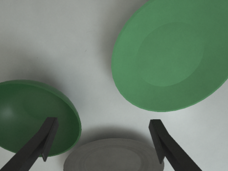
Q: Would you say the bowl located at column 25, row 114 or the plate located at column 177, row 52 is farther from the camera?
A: The bowl.
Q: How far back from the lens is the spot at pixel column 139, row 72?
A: 221 mm.
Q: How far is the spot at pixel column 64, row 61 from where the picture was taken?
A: 207 mm.
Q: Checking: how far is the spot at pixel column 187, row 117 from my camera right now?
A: 280 mm.
